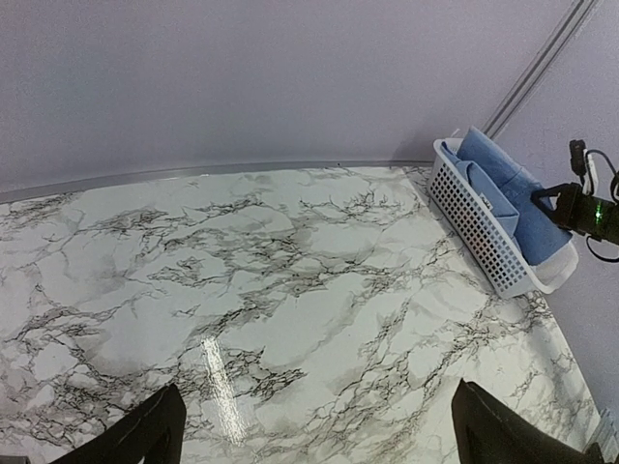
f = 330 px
Which of the surface at (294,175) and the surface at (256,53) is the camera farther from? Answer: The surface at (294,175)
Ranking the surface at (568,93) and the surface at (461,392) by distance from the camera, which comes out farther? Answer: The surface at (568,93)
If you stretched a string from the surface at (568,93) straight to the surface at (256,53), how long would it be? Answer: 64.3 centimeters
Looking at this photo, what's the depth of the surface at (86,397)? Answer: 25.4 centimeters
I want to know how far the surface at (78,427) is from the camera. Answer: 23.3 centimeters
